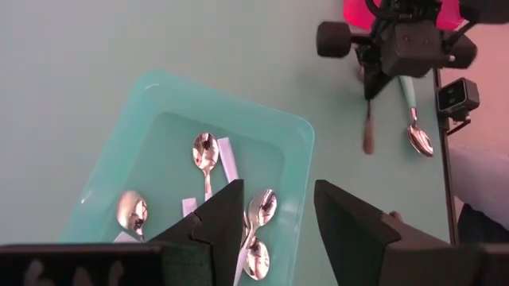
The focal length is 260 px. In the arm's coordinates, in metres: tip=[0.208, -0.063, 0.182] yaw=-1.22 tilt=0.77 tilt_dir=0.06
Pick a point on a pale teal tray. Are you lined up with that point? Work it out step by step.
Pale teal tray: at (173, 110)
Going straight down, the gripper lands at: (220, 226)
Gap right in the image ≈ -0.064 m
Gap up in the image ≈ 0.132 m
Image right, in the arm's axes = (cos(yaw), sin(yaw)) = (cos(-1.22), sin(-1.22)) = (0.344, -0.939)
Image up, in the arm's axes = (-sin(yaw), cos(yaw)) = (0.939, 0.344)
Move = gap right × image right + gap up × image up = -0.064 × (0.344, -0.939) + 0.132 × (0.939, 0.344) = (0.102, 0.106) m
Goal = tip + move = (0.208, -0.063) + (0.102, 0.106) = (0.310, 0.043) m
Distance to move = √(0.102² + 0.106²) = 0.147 m
Lined up (within 0.02 m)? 0.147 ≥ 0.02, so no
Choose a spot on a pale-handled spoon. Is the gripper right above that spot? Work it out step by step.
Pale-handled spoon: at (131, 207)
Going straight down, the gripper lands at: (220, 226)
Gap right in the image ≈ -0.091 m
Gap up in the image ≈ 0.015 m
Image right, in the arm's axes = (cos(yaw), sin(yaw)) = (cos(-1.22), sin(-1.22)) = (0.344, -0.939)
Image up, in the arm's axes = (-sin(yaw), cos(yaw)) = (0.939, 0.344)
Move = gap right × image right + gap up × image up = -0.091 × (0.344, -0.939) + 0.015 × (0.939, 0.344) = (-0.017, 0.091) m
Goal = tip + move = (0.208, -0.063) + (-0.017, 0.091) = (0.191, 0.028) m
Distance to move = √((-0.017)² + 0.091²) = 0.093 m
Lined up (within 0.02 m)? 0.093 ≥ 0.02, so no
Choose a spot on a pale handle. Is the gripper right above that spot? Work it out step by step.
Pale handle: at (406, 83)
Going straight down, the gripper lands at: (220, 226)
Gap right in the image ≈ 0.285 m
Gap up in the image ≈ 0.224 m
Image right, in the arm's axes = (cos(yaw), sin(yaw)) = (cos(-1.22), sin(-1.22)) = (0.344, -0.939)
Image up, in the arm's axes = (-sin(yaw), cos(yaw)) = (0.939, 0.344)
Move = gap right × image right + gap up × image up = 0.285 × (0.344, -0.939) + 0.224 × (0.939, 0.344) = (0.308, -0.191) m
Goal = tip + move = (0.208, -0.063) + (0.308, -0.191) = (0.516, -0.254) m
Distance to move = √(0.308² + (-0.191)²) = 0.362 m
Lined up (within 0.02 m)? 0.362 ≥ 0.02, so no
